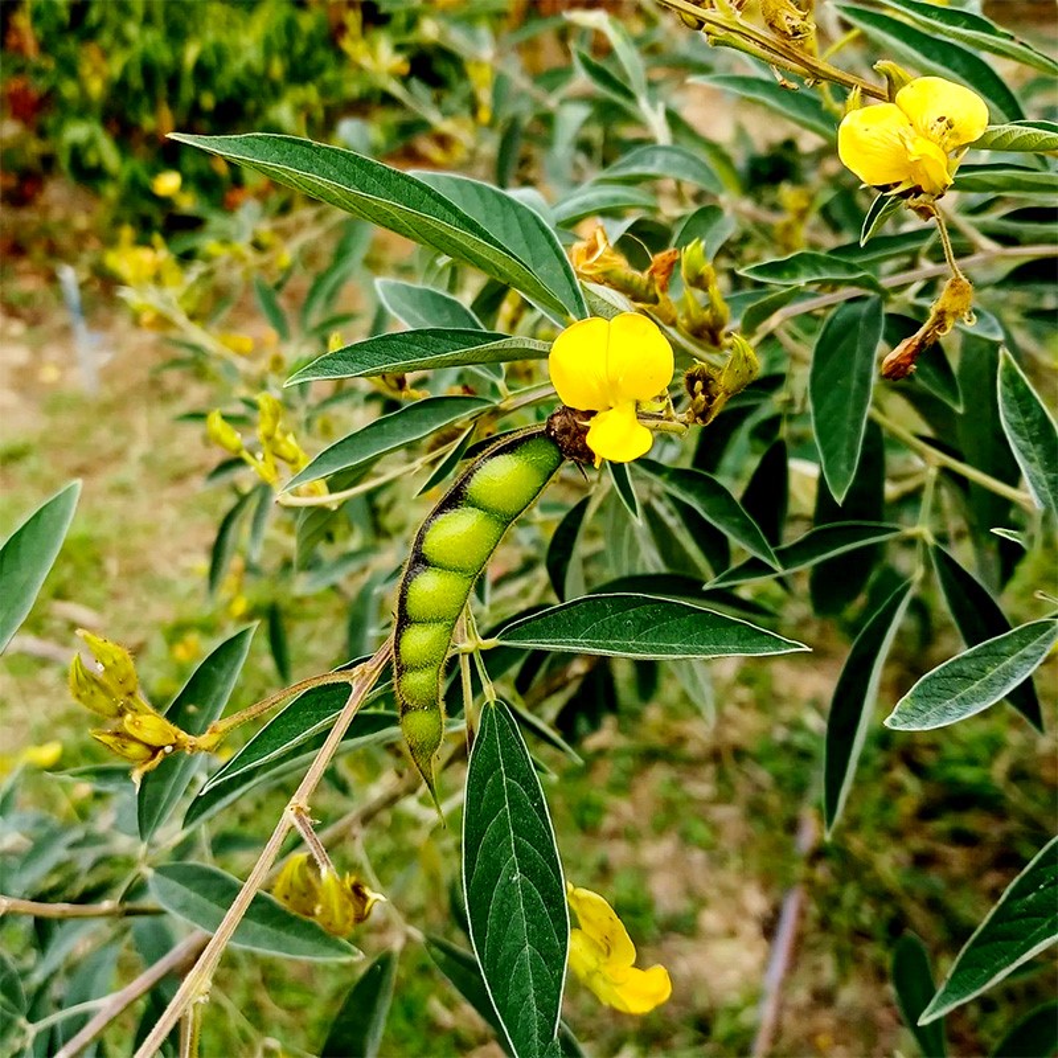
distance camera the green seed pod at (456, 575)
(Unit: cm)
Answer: Approx. 24.9 cm
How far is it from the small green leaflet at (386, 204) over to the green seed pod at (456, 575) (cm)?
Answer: Approx. 6.0 cm
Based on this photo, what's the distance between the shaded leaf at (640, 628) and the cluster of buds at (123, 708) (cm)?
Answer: Approx. 9.0 cm
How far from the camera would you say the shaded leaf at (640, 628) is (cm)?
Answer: Approx. 26.9 cm
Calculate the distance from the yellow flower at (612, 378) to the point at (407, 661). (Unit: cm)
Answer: Approx. 5.6 cm
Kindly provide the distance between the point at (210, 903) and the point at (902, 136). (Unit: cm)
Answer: Approx. 20.9 cm
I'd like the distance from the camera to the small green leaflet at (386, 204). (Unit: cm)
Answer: Approx. 23.6 cm
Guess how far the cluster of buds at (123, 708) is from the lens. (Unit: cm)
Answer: Approx. 26.2 cm
